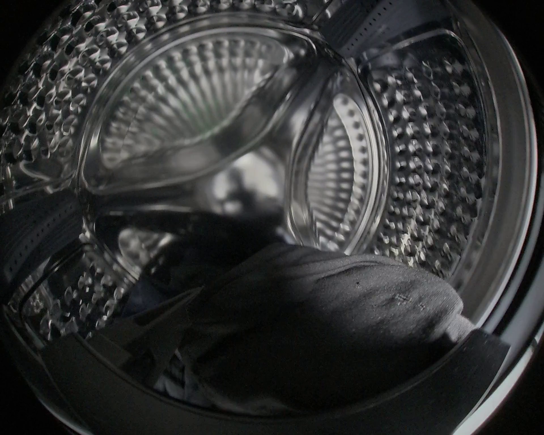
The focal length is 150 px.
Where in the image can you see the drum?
(187, 102)

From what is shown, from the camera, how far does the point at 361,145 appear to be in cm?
23.4

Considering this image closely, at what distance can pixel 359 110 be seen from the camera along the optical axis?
19.5cm

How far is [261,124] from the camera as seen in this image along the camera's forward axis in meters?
0.14

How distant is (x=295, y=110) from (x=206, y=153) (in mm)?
114

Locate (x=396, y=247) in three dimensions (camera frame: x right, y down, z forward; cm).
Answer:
(21.6, 5.1, 20.2)

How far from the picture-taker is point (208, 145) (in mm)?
132

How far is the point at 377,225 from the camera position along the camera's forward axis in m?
0.25

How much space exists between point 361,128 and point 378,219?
0.570 ft

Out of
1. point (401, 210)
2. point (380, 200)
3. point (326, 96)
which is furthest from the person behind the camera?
point (380, 200)

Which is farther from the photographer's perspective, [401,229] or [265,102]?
[401,229]

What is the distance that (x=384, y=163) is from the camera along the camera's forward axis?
217mm

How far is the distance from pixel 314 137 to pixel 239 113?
3.89 inches

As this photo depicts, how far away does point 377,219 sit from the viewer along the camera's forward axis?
9.72 inches

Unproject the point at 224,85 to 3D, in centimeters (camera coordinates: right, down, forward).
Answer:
(-5.2, -14.6, 12.5)

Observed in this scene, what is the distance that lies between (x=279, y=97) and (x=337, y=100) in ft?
0.37

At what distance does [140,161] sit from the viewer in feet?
0.43

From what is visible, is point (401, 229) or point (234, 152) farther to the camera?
point (401, 229)
